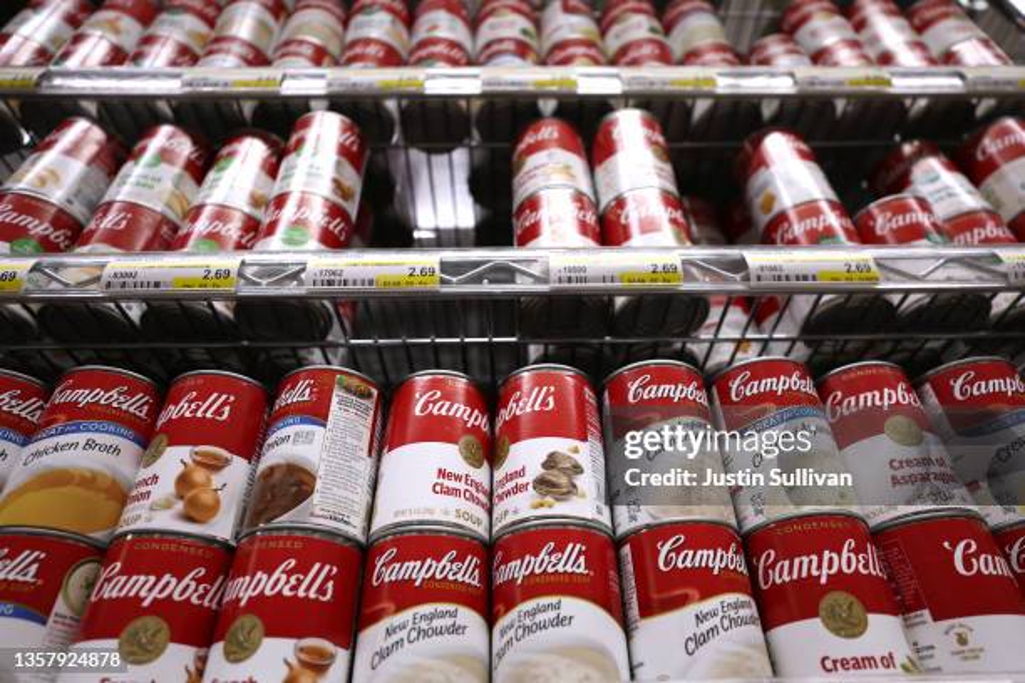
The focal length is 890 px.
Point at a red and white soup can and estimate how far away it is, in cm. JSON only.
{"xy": [826, 598], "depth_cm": 47.6}
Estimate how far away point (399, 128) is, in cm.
77.6
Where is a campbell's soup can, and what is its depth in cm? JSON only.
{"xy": [319, 452], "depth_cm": 52.7}
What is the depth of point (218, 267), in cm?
55.6
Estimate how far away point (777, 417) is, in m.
0.550
